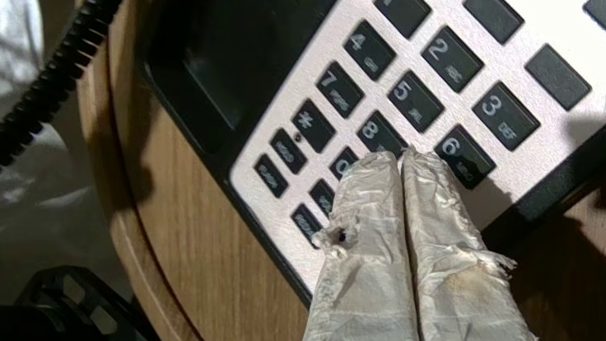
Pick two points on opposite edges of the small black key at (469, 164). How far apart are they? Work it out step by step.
Physical size ≈ 1.6 cm
Opposite edges: (445, 137), (483, 179)
Size in the image = sqrt((483 - 445)^2 + (179 - 137)^2) = 57 px
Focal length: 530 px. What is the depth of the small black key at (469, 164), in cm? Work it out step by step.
Distance = focal length * physical size / size in the image = 530 * 1.6 / 57 = 14.9 cm
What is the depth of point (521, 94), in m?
0.14
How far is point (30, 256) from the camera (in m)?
0.51
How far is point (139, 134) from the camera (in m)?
0.28
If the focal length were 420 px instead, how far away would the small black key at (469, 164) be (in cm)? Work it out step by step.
Distance = focal length * physical size / size in the image = 420 * 1.6 / 57 = 11.8 cm
